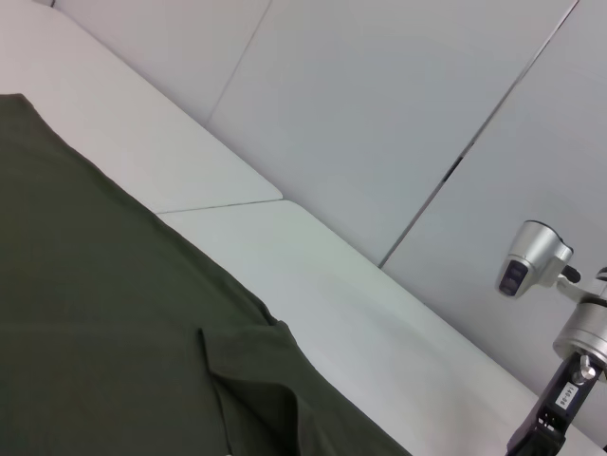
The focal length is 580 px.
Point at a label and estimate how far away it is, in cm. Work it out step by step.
Pixel: (567, 393)
Endpoints: (560, 406), (573, 385)
Size in the image = √((573 − 560)² + (406 − 385)²) = 25 px
Physical size ≈ 2.0 cm
Distance = focal length × physical size / size in the image = 580 × 2.0 / 25 = 46.4 cm
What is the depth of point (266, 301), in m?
0.592
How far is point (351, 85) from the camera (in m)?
0.855
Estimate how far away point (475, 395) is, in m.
0.676
